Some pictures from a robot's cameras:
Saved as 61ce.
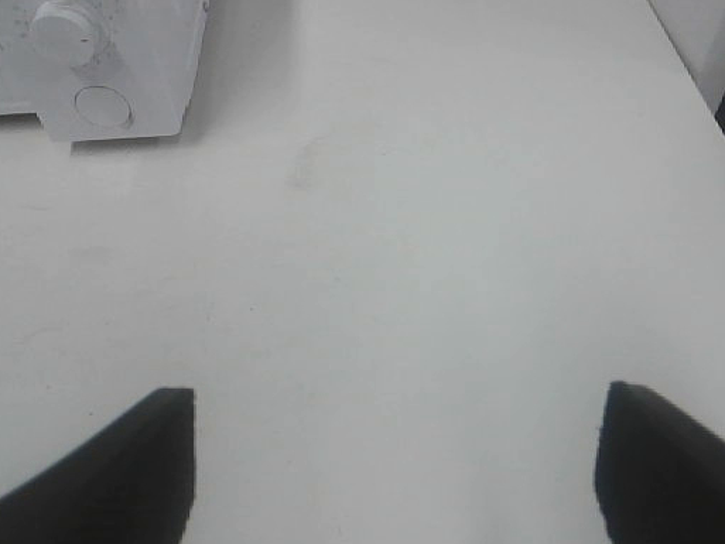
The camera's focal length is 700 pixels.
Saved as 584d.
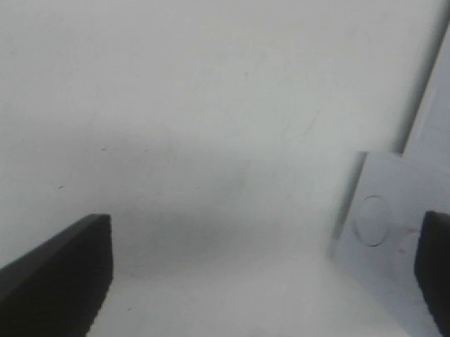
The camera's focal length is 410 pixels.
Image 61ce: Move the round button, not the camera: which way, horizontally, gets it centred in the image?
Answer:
Right.
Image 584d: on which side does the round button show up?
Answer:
Right.
